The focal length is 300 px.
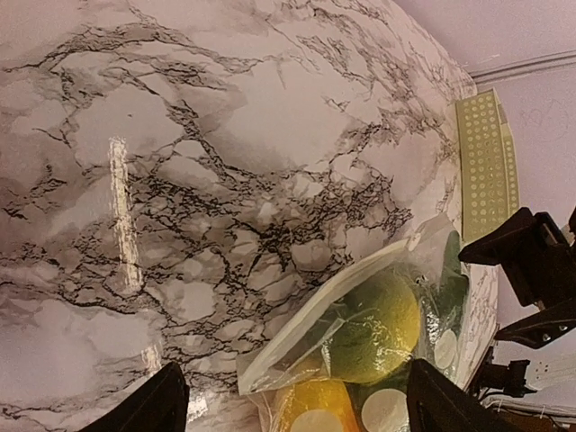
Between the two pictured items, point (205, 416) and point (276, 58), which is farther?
point (276, 58)

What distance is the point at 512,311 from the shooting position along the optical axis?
71.0cm

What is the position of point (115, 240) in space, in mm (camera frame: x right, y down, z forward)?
(-84, 9, 126)

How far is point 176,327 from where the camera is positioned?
144 mm

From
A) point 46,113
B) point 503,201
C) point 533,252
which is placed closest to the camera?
point 46,113

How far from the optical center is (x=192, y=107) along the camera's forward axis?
0.155 m

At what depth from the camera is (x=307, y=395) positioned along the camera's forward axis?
0.495 feet

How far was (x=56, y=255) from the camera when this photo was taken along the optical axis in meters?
0.106

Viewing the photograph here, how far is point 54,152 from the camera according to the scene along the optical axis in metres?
0.106

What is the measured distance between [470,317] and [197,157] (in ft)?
1.829

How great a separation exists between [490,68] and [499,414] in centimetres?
107.7

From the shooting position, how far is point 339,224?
0.233m

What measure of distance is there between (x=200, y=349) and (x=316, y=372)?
64 millimetres

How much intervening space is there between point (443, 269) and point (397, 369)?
8.8cm

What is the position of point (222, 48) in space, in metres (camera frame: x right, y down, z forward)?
(-0.045, -0.110, 0.168)

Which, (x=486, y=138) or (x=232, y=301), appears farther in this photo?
(x=486, y=138)

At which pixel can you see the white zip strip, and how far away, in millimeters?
(309, 311), 142 millimeters

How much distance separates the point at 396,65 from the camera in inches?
12.97
